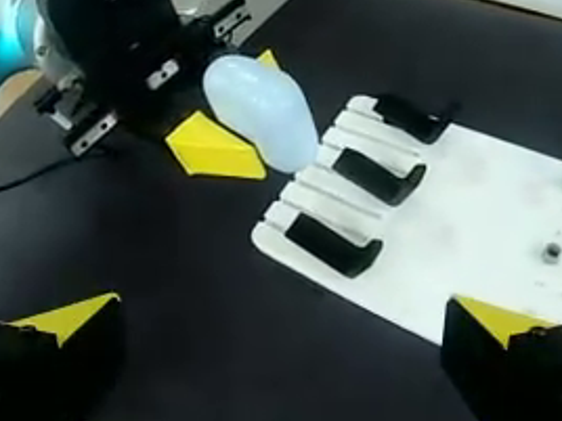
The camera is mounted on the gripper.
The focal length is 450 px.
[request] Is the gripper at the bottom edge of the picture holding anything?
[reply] No, nothing can be seen between its two fingers.
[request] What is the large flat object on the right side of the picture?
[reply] A white board with black hook-like pieces
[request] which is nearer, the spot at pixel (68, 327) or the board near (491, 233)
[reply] the spot at pixel (68, 327)
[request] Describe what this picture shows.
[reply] A white board with black hook-like pieces lies on a dark surface, with a rounded pale blue object beside it, yellow-tipped gripper fingers at the bottom corners, and other robotic equipment at the top left.
